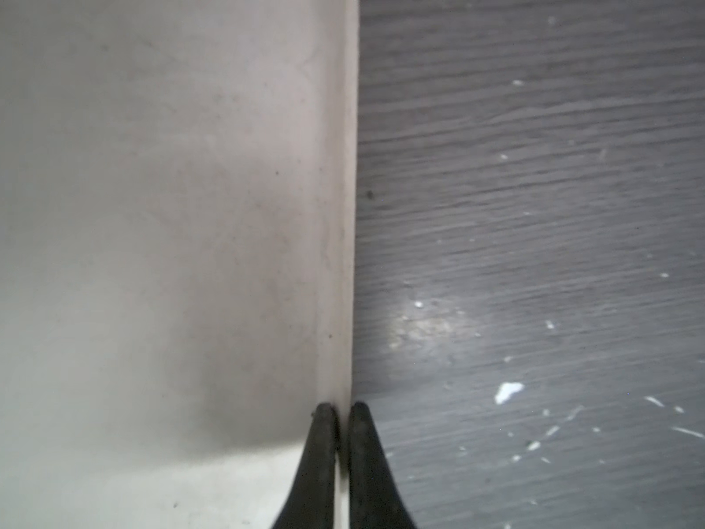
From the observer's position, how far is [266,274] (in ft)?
0.26

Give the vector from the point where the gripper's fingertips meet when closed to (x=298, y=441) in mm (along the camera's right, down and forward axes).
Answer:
(-12, 4, -4)

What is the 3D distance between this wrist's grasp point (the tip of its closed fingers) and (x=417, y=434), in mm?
27

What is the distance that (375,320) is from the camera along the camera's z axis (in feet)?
0.28

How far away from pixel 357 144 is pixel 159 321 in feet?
0.22

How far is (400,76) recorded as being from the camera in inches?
2.80

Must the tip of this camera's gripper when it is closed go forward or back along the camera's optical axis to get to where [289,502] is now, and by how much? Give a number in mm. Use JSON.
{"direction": "back", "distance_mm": 37}

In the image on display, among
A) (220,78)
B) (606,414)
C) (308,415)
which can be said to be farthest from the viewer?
(606,414)

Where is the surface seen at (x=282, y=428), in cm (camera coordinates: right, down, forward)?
(-2.1, 4.6, 9.0)

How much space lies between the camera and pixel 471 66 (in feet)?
0.24

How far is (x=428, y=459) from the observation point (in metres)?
0.10

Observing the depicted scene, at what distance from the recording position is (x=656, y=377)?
115mm

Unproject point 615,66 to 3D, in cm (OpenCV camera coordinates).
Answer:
(6.9, -4.9, 8.0)

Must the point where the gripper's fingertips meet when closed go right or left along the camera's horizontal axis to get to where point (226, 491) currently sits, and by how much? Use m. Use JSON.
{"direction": "left", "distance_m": 0.035}

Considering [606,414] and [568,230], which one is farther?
[606,414]

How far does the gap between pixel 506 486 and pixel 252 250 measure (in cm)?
12.3

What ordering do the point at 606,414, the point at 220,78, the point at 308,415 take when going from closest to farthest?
the point at 220,78 → the point at 308,415 → the point at 606,414

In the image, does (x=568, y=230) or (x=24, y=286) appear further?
(x=568, y=230)

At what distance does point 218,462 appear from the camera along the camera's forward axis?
0.295 feet

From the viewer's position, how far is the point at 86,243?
0.07 m

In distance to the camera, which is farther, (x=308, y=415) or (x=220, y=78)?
(x=308, y=415)

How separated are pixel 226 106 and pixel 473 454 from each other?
129mm

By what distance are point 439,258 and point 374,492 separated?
55 millimetres

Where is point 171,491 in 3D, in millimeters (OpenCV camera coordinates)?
(-57, 66, 92)

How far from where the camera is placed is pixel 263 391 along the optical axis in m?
0.09

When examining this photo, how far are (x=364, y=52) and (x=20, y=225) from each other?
9.2cm

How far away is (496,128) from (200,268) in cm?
8.5
